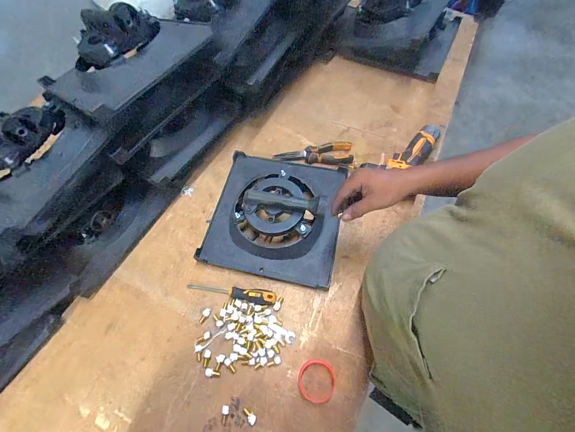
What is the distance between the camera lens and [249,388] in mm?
491

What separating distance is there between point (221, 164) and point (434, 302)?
1.941 ft

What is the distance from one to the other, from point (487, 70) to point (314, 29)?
1360 millimetres

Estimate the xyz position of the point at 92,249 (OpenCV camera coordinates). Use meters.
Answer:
(-0.439, 0.076, 0.593)

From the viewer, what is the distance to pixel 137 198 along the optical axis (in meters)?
0.624

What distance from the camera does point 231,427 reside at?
0.466m

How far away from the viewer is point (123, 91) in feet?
1.657

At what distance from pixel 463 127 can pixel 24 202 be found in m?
1.989

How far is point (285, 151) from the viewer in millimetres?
730

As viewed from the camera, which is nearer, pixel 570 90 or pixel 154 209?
pixel 154 209

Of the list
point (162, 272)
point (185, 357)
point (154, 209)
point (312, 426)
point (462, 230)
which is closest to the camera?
point (462, 230)

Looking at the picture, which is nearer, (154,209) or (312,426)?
(312,426)

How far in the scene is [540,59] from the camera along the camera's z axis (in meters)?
1.536

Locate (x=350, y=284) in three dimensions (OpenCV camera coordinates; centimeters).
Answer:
(13.4, 14.6, 56.3)

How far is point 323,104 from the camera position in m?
0.801

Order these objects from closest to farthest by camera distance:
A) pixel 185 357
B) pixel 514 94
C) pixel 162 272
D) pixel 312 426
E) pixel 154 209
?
pixel 312 426
pixel 185 357
pixel 162 272
pixel 154 209
pixel 514 94

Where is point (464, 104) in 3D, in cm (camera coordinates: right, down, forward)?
(107.8, -68.2, 160.7)

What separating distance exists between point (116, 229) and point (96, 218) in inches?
1.93

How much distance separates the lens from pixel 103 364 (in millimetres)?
531

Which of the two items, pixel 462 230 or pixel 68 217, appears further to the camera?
pixel 68 217

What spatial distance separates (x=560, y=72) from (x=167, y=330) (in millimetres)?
2427

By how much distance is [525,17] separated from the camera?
55.88 inches

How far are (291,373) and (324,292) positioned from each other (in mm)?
165
